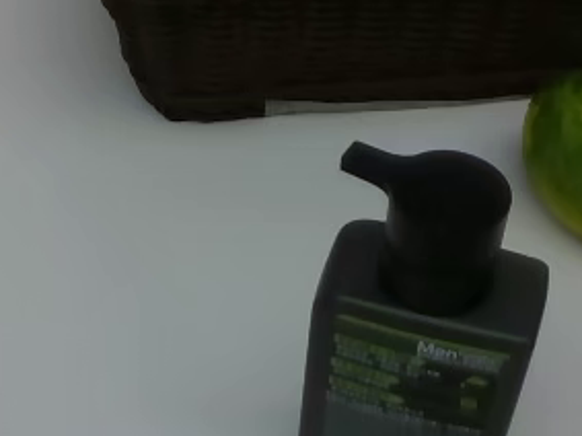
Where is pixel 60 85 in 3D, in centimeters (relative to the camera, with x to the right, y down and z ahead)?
(-10.2, -5.9, 55.2)

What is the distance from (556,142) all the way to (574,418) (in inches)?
4.30

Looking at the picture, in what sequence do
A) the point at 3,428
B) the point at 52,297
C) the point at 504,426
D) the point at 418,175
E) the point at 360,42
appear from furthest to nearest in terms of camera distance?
the point at 360,42 > the point at 52,297 > the point at 3,428 > the point at 504,426 > the point at 418,175

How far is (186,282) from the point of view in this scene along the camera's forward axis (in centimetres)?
47.9

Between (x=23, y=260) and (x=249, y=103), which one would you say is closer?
(x=23, y=260)

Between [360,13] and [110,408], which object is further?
[360,13]

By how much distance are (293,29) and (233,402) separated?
0.153 meters

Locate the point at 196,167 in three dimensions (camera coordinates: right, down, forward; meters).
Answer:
(-0.040, -0.021, 0.523)

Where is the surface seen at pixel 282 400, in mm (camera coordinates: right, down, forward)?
(-3, 65, 444)

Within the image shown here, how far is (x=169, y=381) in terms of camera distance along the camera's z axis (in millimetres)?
446

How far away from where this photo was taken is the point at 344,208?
51.2cm

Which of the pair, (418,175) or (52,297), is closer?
(418,175)

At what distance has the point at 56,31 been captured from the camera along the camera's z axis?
57.8 cm

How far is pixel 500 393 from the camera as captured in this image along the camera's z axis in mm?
359

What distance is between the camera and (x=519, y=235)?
0.507 metres

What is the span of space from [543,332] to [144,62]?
7.54 inches

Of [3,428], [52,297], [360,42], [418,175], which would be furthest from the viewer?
[360,42]

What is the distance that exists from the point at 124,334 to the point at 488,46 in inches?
7.75

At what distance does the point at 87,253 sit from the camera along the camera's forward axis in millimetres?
486

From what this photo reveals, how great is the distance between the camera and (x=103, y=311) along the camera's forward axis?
1.531 ft

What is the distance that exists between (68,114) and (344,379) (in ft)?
0.731

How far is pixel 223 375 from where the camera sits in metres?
0.450

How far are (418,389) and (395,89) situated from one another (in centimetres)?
20.9
